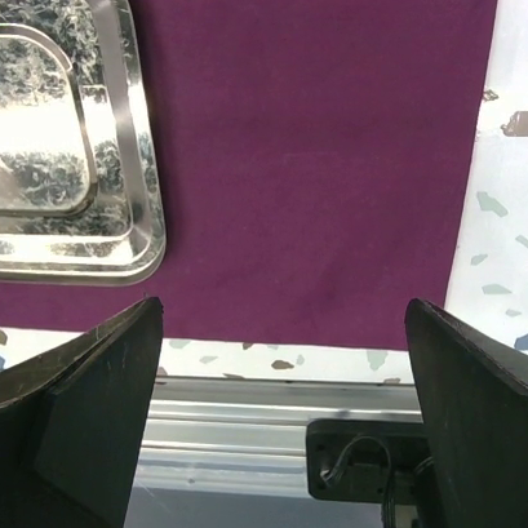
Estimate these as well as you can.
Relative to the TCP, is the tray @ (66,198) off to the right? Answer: Nope.
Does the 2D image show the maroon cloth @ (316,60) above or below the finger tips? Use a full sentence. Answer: In the 2D image, the maroon cloth @ (316,60) is above the finger tips.
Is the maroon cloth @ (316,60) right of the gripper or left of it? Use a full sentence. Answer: Horizontally, the maroon cloth @ (316,60) is offset from the gripper to the right.
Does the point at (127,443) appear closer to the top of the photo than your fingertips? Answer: Nope.
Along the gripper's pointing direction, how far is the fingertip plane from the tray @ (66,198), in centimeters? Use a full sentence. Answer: Ignoring sideways offset, the tray @ (66,198) is ahead of the fingertips along the gripper's pointing direction by 10.5 centimeters.
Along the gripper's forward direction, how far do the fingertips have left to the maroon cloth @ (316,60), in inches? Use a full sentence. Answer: The maroon cloth @ (316,60) lies ahead of the gripper tips, along the gripper axis, by 4.6 inches.
